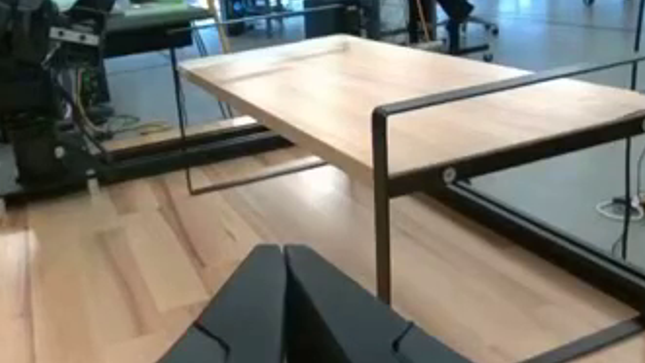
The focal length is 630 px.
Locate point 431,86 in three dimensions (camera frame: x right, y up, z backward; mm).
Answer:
(77, 68, -469)

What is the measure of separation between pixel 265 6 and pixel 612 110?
3.496 metres

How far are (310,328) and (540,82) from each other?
1.322 ft

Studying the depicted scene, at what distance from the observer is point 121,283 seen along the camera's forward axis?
517 millimetres

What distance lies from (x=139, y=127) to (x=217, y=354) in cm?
90.0

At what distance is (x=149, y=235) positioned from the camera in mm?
603

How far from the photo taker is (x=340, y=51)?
2.057ft

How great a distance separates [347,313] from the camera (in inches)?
3.15

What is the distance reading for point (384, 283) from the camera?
0.332 metres

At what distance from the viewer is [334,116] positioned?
412 mm

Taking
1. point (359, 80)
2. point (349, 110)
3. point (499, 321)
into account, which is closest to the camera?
point (349, 110)

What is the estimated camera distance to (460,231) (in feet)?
1.908

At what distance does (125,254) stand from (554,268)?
0.361 metres

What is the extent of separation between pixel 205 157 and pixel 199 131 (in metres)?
0.067

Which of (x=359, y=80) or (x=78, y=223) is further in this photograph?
(x=78, y=223)

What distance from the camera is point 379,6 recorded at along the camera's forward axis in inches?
150.11

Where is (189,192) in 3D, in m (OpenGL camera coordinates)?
(-0.150, -0.012, -0.700)

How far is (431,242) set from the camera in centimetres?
56.4

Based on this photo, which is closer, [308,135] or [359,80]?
[308,135]

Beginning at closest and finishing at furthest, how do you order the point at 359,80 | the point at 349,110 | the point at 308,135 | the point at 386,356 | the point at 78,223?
the point at 386,356 → the point at 308,135 → the point at 349,110 → the point at 359,80 → the point at 78,223

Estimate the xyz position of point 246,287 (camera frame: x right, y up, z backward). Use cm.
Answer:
(-1.1, -1.4, -8.6)

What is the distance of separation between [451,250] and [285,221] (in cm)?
15.9

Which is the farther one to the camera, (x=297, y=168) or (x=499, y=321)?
(x=297, y=168)
